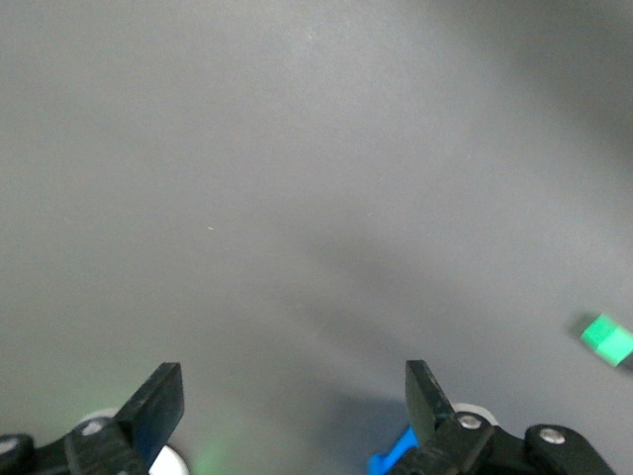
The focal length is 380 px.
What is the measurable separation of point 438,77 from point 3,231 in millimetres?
613

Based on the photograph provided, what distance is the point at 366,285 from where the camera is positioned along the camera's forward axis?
508 millimetres

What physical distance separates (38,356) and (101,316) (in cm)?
13.8

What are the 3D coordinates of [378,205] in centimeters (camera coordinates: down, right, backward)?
(-4.5, 7.3, -47.8)

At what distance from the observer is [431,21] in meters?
0.42

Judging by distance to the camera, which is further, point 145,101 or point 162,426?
point 145,101

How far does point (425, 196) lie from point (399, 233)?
5.6cm

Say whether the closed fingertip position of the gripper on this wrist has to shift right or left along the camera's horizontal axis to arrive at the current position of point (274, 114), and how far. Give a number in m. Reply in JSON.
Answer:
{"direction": "left", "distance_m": 0.044}

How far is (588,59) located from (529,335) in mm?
336

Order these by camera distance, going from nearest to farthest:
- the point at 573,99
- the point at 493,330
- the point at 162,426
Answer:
the point at 162,426
the point at 573,99
the point at 493,330

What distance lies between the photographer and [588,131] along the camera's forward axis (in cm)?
43.1

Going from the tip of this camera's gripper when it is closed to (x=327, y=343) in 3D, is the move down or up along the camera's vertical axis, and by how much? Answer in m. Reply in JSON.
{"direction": "down", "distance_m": 0.081}

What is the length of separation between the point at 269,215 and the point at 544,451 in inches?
16.87

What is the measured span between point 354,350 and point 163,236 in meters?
0.30

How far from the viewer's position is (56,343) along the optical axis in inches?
22.82

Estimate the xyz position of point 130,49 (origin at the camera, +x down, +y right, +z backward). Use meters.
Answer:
(-0.229, -0.226, -0.453)

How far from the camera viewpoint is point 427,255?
48.9cm

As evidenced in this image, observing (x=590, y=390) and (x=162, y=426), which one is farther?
(x=590, y=390)

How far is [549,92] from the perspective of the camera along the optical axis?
0.42 m

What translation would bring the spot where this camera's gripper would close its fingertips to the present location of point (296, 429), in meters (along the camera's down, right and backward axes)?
(0.225, -0.025, -0.419)

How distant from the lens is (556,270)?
479 mm

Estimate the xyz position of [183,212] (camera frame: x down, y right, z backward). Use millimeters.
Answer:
(-39, -179, -504)

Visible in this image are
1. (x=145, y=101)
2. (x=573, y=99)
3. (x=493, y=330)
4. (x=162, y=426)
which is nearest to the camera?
(x=162, y=426)

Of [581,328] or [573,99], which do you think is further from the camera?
[581,328]

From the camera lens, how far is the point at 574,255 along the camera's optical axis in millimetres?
472

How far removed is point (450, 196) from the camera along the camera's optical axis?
1.529 feet

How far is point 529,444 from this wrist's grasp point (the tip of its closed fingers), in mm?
94
